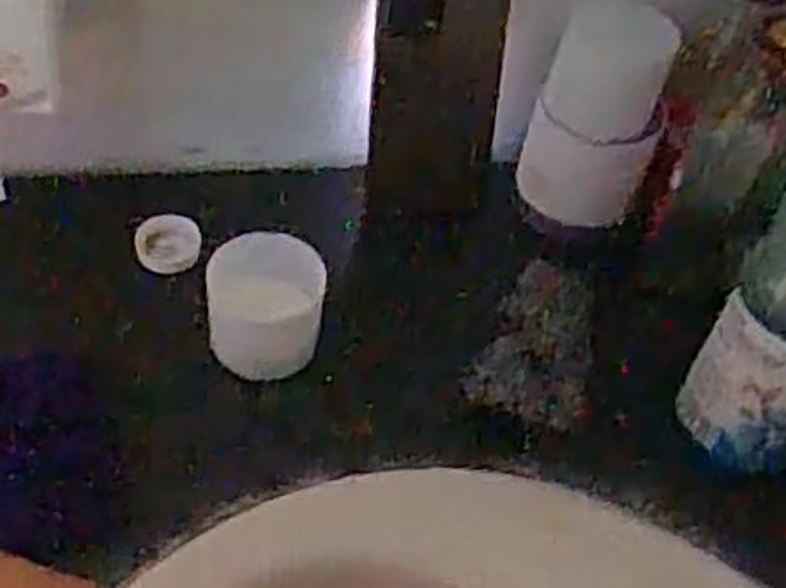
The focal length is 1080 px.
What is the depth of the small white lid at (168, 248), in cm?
66.1
